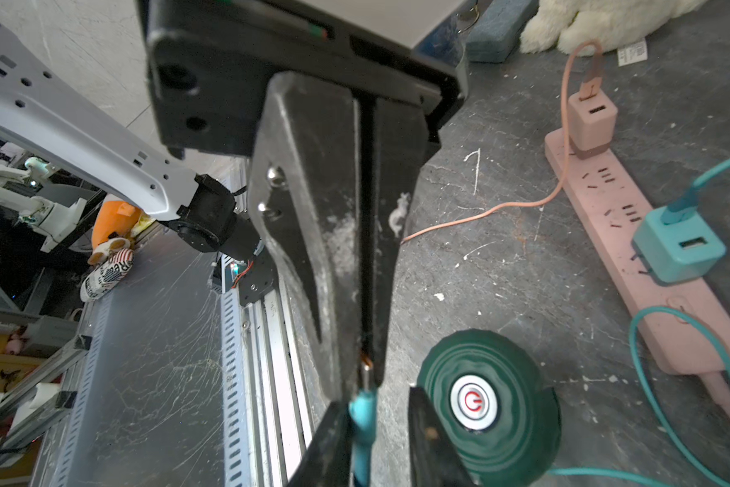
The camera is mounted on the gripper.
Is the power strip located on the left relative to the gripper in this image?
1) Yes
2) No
2)
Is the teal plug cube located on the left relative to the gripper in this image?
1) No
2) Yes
1)
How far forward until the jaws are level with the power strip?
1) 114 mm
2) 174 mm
2)
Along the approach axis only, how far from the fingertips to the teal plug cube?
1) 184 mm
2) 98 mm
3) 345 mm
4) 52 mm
2)
